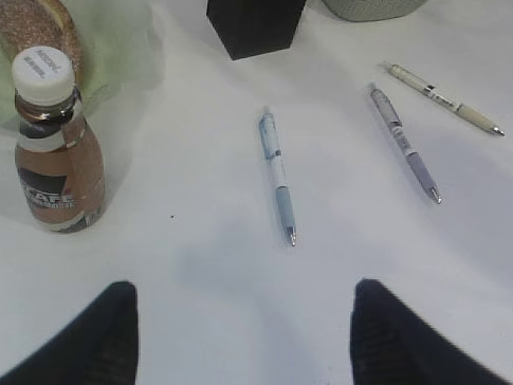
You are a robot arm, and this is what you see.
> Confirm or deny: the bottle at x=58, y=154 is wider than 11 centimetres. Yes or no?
No
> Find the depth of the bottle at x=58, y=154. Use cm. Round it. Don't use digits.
Thirty-three centimetres
